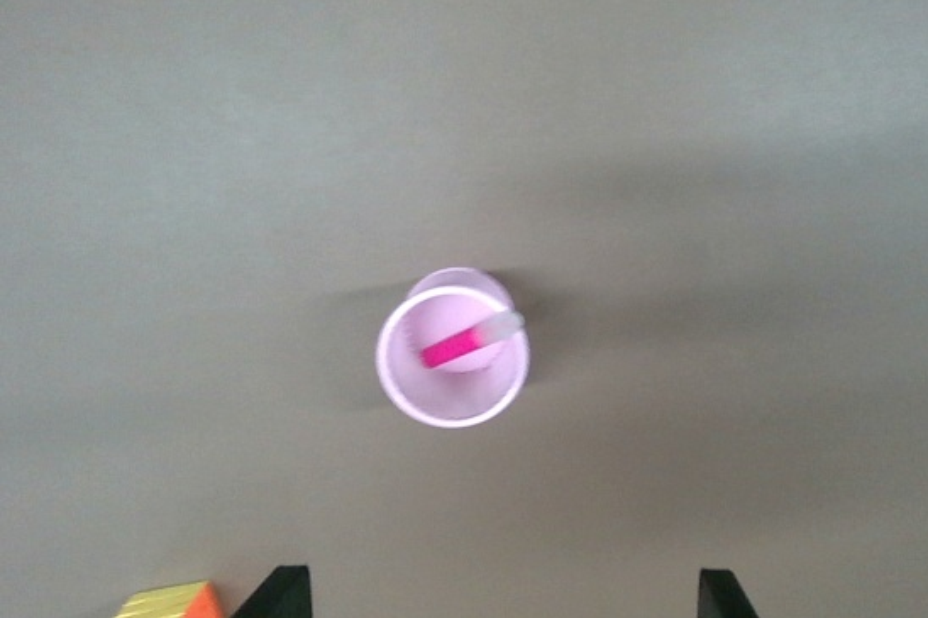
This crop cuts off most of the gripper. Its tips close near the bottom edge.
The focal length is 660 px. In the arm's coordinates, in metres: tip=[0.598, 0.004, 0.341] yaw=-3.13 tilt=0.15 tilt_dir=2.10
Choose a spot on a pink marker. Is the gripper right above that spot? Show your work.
Pink marker: pixel (454, 349)
Spot straight below the gripper: (500, 347)
Error right in the picture ≈ -0.030 m
Error up in the picture ≈ 0.006 m
Picture right, in the arm's axes = (cos(yaw), sin(yaw)) = (cos(-3.13), sin(-3.13)) = (-1.000, -0.012)
Picture up, in the arm's axes = (-sin(yaw), cos(yaw)) = (0.012, -1.000)
Move = error right × picture right + error up × picture up = -0.030 × (-1.000, -0.012) + 0.006 × (0.012, -1.000) = (0.030, -0.006) m
Goal = tip + move = (0.598, 0.004) + (0.030, -0.006) = (0.628, -0.002) m
Distance to move = √(0.030² + (-0.006)²) = 0.031 m
Lined up (within 0.02 m)? 0.031 ≥ 0.02, so no
